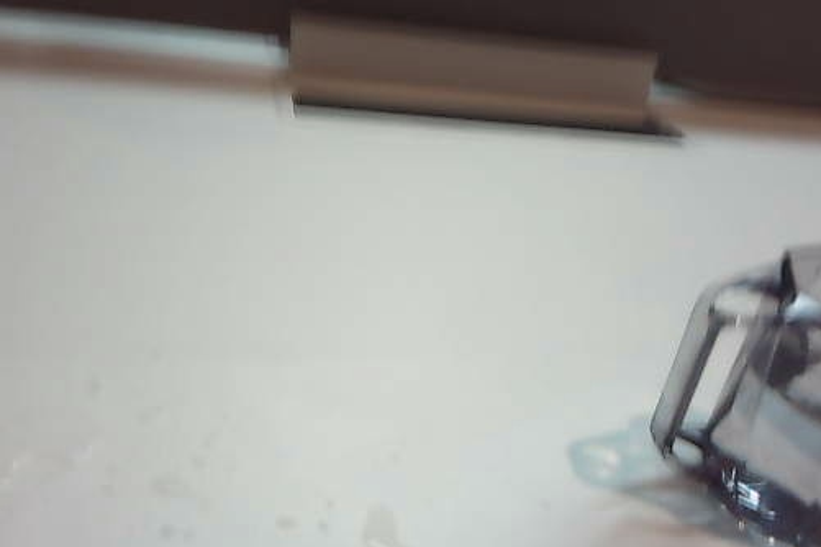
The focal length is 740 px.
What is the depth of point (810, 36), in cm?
78.8
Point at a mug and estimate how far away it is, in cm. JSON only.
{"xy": [789, 413], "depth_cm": 27.0}
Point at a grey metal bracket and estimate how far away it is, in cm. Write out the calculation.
Location: (469, 77)
Edge pixels: (288, 61), (651, 88)
Size in the image = √((651 − 288)² + (88 − 61)²) = 364 px
Physical size ≈ 37.5 cm
Depth = focal length × physical size ÷ size in the image = 740 × 37.5 ÷ 364 = 76.2 cm
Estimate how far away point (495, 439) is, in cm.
32.1
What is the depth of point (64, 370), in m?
0.315
